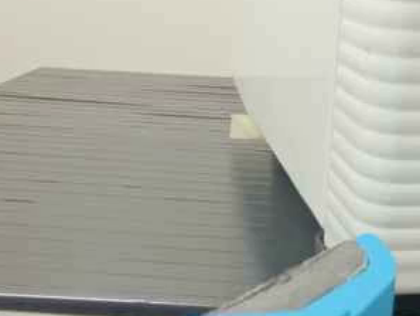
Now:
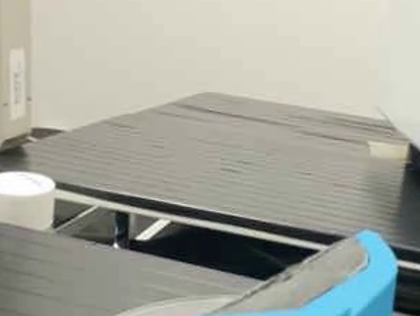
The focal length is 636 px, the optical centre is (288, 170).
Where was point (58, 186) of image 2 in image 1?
out of view
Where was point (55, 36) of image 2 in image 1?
out of view
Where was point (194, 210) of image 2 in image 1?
out of view
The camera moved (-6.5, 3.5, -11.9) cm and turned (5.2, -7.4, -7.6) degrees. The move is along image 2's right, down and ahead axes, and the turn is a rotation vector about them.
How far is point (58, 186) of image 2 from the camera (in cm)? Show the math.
Match in image 1: out of view, so can't triangulate
Estimated depth: about 41.7 cm
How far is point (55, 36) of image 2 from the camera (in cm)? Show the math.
Match in image 1: out of view, so can't triangulate
Estimated depth: about 120.4 cm
